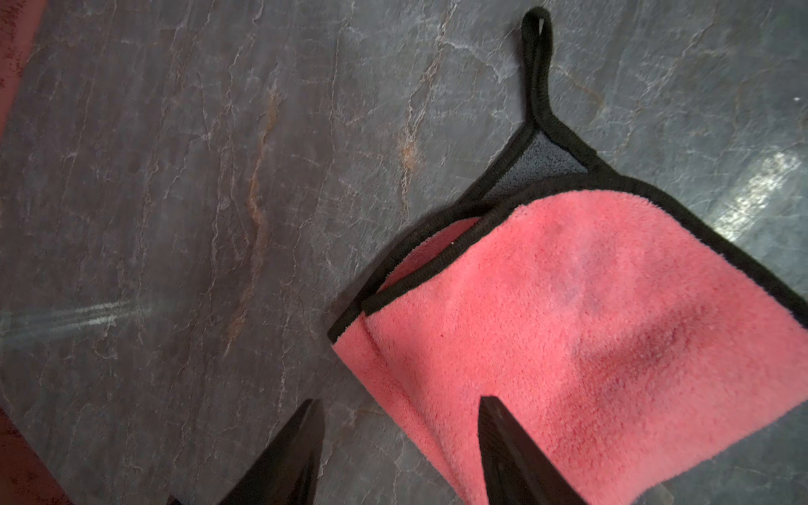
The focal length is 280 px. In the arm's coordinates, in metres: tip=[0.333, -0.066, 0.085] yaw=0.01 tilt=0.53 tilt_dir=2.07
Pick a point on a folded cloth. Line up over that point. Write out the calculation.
Folded cloth: pixel (590, 328)
Spot straight below the gripper: (429, 352)
Error right in the picture ≈ 0.078 m
Error up in the picture ≈ 0.014 m
Picture right, in the arm's axes = (cos(yaw), sin(yaw)) = (cos(0.01), sin(0.01)) = (1.000, 0.010)
Picture up, in the arm's axes = (-sin(yaw), cos(yaw)) = (-0.010, 1.000)
Move = error right · picture right + error up · picture up = 0.078 · (1.000, 0.010) + 0.014 · (-0.010, 1.000) = (0.078, 0.015) m
Goal = tip + move = (0.333, -0.066) + (0.078, 0.015) = (0.411, -0.051) m
Length of the move = √(0.078² + 0.015²) = 0.079 m
Lined up before the move (within 0.02 m)? 0.079 ≥ 0.02, so no
